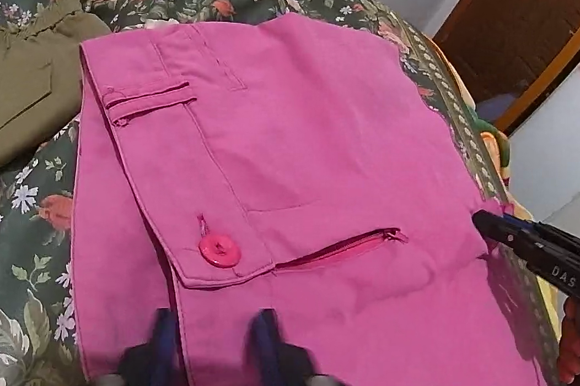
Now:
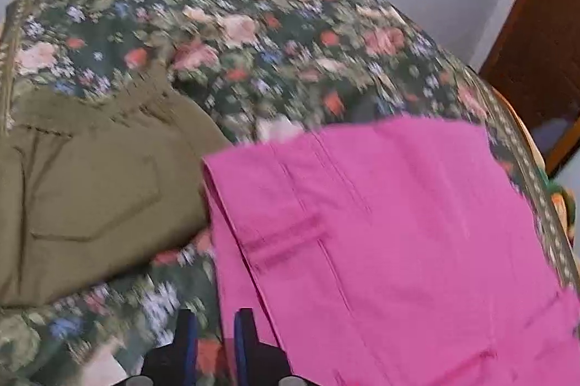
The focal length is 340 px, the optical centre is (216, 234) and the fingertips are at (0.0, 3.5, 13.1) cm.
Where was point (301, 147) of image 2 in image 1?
[176, 32]
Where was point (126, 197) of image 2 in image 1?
[23, 98]
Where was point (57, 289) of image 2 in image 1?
out of view
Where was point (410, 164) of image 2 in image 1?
[295, 58]
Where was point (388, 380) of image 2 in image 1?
[260, 237]
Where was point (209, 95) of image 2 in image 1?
[115, 15]
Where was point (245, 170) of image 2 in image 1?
[118, 49]
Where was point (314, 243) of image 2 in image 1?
[180, 106]
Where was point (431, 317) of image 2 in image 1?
[316, 186]
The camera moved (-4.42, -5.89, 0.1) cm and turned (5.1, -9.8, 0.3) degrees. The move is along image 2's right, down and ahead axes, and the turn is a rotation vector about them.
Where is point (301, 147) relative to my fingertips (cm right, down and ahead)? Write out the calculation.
Same point in image 1: (176, 32)
Lens distortion: too large to triangulate
Depth ≈ 20.2 cm
Right of the camera ≈ 5.3 cm
Down from the camera ≈ -5.5 cm
Offset = (right, down, depth) - fingertips = (5.3, -5.5, 20.2) - (0.0, 3.5, 13.1) = (5.3, -9.0, 7.1) cm
Would closing now pinch that exact spot? no
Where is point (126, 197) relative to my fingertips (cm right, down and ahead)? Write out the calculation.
Same point in image 1: (23, 98)
Lens distortion: too large to triangulate
Depth ≈ 25.6 cm
Right of the camera ≈ -6.9 cm
Down from the camera ≈ -2.9 cm
Offset = (right, down, depth) - fingertips = (-6.9, -2.9, 25.6) - (0.0, 3.5, 13.1) = (-6.9, -6.4, 12.5) cm
Would closing now pinch that exact spot? no
